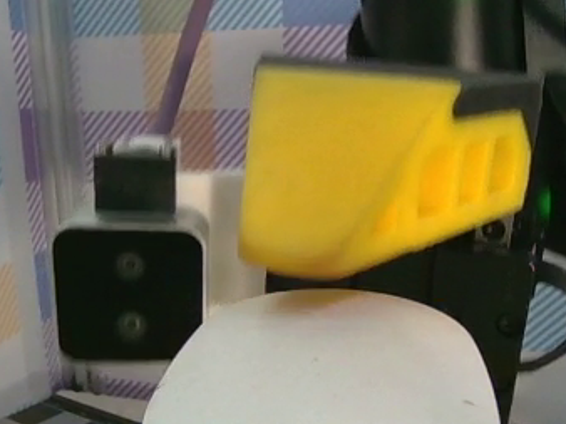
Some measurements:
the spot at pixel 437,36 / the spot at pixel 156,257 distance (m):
0.116
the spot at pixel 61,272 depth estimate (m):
0.181
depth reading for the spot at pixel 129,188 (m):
0.186
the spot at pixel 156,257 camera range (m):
0.180
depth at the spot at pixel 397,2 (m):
0.220
